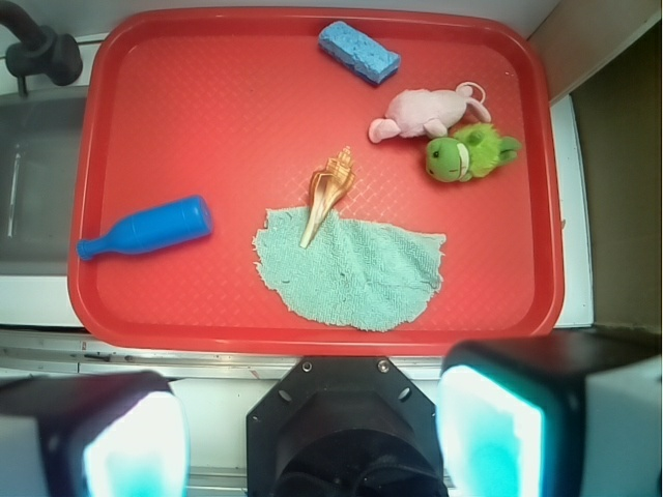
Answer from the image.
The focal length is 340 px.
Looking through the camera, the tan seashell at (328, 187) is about 27.0 centimeters away.
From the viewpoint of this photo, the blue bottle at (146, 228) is 25.7 centimeters away.
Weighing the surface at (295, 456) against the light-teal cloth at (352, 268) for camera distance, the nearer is the surface at (295, 456).
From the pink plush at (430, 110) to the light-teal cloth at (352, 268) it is 14.2 centimeters.
